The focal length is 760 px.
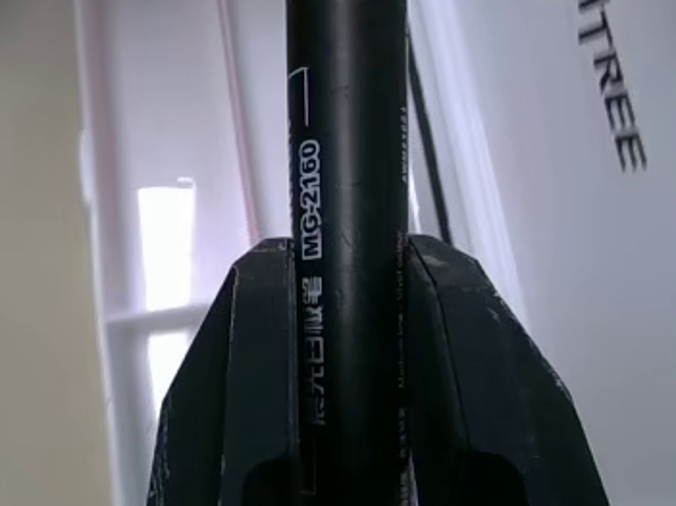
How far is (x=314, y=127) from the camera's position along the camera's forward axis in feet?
0.365

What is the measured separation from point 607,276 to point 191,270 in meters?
0.094

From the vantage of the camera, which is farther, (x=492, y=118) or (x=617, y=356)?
(x=492, y=118)

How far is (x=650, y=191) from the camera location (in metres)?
0.143

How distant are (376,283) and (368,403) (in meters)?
0.017

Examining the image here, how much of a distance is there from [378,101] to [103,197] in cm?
9.8

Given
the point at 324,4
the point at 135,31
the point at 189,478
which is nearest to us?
the point at 189,478

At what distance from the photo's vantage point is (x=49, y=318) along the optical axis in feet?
0.596

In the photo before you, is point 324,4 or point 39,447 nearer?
point 324,4

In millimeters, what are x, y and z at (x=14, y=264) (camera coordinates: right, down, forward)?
(-80, 3, 183)

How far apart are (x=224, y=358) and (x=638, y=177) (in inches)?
3.57

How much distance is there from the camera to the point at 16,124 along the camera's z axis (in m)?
0.191

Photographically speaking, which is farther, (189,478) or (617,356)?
(617,356)

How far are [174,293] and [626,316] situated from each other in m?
0.101

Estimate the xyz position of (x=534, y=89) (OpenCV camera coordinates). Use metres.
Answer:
(0.043, -0.036, 0.168)

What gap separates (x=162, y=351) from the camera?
181 mm

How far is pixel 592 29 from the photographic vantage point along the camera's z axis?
0.500 feet

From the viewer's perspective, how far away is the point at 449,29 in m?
0.191

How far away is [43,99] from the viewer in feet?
0.634

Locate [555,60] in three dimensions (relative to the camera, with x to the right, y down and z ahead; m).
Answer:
(0.046, -0.041, 0.163)

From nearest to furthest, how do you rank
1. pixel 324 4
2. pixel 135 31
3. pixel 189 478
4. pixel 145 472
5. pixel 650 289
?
pixel 189 478 < pixel 324 4 < pixel 650 289 < pixel 145 472 < pixel 135 31

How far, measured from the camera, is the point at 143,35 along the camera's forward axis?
196 millimetres
